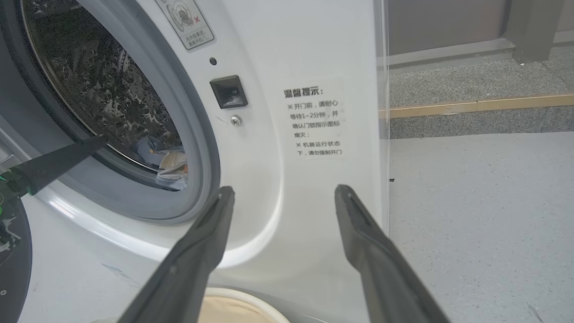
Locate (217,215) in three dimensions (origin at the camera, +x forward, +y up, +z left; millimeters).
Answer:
(87, -19, 24)

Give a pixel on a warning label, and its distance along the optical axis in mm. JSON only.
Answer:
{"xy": [314, 121], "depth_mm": 151}

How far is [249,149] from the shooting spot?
206 mm

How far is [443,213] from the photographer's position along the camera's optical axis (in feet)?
1.98

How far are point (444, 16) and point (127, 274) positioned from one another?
3.928 feet

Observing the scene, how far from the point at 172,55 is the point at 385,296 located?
0.19 meters

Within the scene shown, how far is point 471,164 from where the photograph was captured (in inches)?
27.28

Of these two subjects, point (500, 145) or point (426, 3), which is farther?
point (426, 3)

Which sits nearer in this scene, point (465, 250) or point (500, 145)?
point (465, 250)

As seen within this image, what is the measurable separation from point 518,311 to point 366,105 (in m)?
0.54

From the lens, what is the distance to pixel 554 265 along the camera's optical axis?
18.13 inches

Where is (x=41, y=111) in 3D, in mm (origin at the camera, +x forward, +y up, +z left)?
(337, 70, 347)

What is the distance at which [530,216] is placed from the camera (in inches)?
21.48

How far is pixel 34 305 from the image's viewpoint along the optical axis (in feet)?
2.31

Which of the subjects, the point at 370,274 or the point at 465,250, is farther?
the point at 465,250

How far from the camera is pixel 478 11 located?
81.1 centimetres

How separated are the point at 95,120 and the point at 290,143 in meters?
0.40

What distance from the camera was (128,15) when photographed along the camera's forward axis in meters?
0.16
